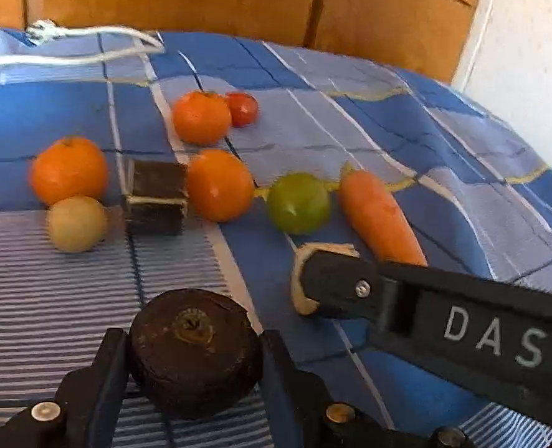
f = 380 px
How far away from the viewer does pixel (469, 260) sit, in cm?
20.9 cm
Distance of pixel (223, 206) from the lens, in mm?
183 mm
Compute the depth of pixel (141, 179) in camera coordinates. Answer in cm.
15.6 cm
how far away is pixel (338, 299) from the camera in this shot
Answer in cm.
12.0 cm
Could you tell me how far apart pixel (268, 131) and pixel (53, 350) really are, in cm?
22.1 cm
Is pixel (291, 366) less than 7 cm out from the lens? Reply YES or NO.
NO
